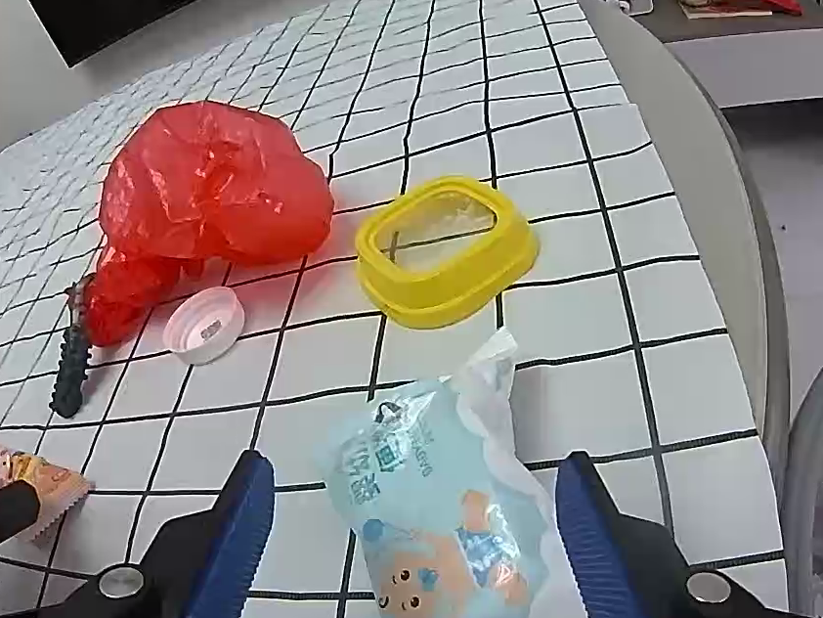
**If the light-blue packet at (458, 542) were moved to the other side of the white cap at (204, 325), which way would it travel in the picture, left or right?**
Left.

**To close the gap between the light-blue packet at (458, 542) and the white cap at (204, 325) by moving only the white cap at (204, 325), which way should the arm slide it in the image, right or left?**
Right.

